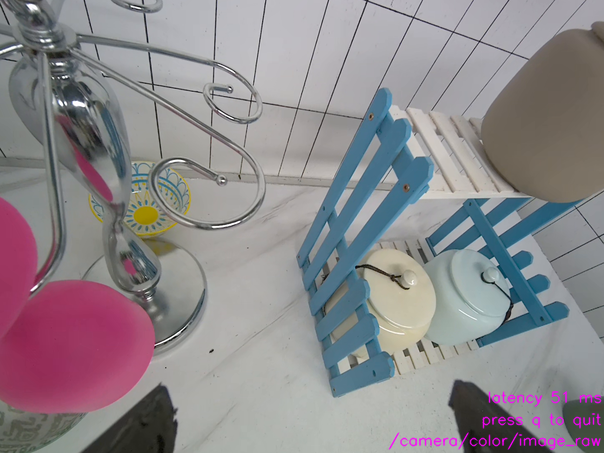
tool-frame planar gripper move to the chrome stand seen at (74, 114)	Left by 126 millimeters and up by 74 millimeters.
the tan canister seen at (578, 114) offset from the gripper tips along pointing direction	155 millimeters.
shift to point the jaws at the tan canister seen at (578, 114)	Right by 195 millimeters and up by 70 millimeters.
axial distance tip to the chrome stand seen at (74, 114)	101 millimeters.
